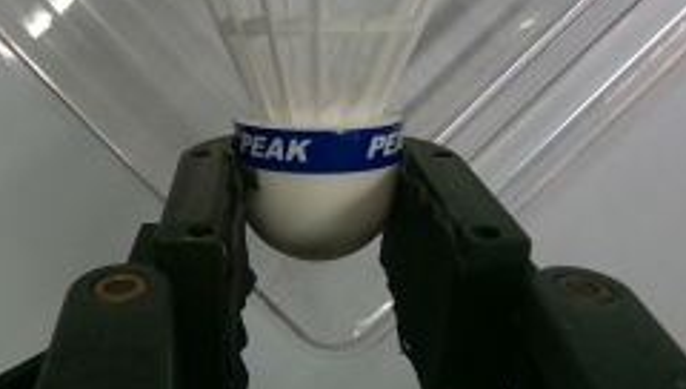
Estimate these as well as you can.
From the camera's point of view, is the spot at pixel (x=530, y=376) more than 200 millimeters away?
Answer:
no
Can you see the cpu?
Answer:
no
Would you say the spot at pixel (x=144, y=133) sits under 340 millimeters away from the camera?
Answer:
yes
